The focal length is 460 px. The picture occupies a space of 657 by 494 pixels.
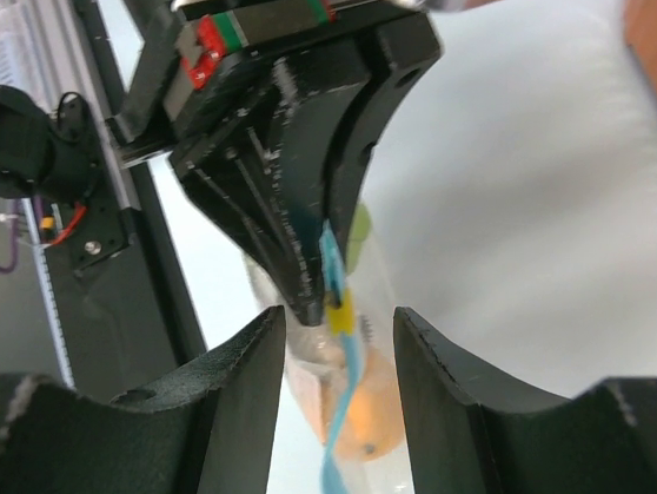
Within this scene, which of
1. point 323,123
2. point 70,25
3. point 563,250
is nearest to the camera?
point 323,123

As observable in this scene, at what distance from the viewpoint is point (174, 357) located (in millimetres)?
445

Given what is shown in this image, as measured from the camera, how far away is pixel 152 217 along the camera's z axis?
0.481m

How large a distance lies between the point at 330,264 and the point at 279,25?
0.103 m

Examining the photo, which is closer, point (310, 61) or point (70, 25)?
point (310, 61)

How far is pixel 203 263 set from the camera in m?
0.454

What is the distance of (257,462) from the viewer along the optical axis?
0.359 ft

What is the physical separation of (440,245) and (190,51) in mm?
311

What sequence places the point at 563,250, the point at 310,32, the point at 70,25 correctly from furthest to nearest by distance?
1. the point at 70,25
2. the point at 563,250
3. the point at 310,32

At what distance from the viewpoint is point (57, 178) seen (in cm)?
45.9

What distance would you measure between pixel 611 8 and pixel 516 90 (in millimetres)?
97

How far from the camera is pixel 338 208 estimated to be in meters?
0.172

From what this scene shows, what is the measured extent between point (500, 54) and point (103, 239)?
16.72 inches

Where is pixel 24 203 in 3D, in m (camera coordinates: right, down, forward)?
(-0.347, -0.050, 0.530)

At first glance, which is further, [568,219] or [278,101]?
[568,219]

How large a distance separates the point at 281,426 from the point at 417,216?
0.222 metres

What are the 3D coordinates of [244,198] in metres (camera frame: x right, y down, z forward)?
(-0.033, -0.019, 0.184)

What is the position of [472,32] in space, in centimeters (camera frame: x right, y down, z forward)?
(12.6, -18.8, 39.8)

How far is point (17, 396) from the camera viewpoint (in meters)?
0.034

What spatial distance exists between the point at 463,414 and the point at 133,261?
0.459 m

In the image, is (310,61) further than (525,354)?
No

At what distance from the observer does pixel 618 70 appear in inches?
14.12

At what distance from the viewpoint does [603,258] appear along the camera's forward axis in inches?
13.71
